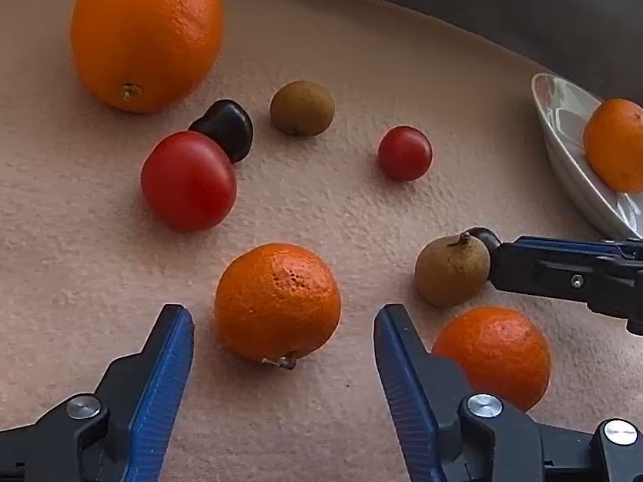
(1) Which of the orange at [145, 21] or the brown round fruit at [299, 111] would a compact lightbox more easily hold for photographing?
Solution: The brown round fruit
(2) If told to leave out the wider object, which of the brown round fruit at [299, 111] or the orange at [145, 21] would you keep?
Solution: The brown round fruit
(3) If you packed items into a bag while scanning the picture left to right, would the orange at [145, 21] go in after the brown round fruit at [299, 111]?
Solution: No
(4) To pass between the orange at [145, 21] and the brown round fruit at [299, 111] without going around either, which side of the orange at [145, 21] should the fingers skim past, right or left?
Solution: Right
